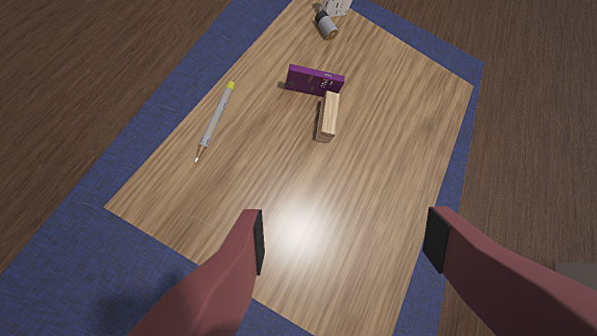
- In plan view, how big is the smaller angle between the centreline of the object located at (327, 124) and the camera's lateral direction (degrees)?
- 81 deg
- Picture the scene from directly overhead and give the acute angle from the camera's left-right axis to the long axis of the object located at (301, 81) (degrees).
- 5 deg
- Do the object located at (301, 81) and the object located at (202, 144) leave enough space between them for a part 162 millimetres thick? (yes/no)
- No
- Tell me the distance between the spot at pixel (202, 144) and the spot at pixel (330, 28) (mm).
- 330 millimetres
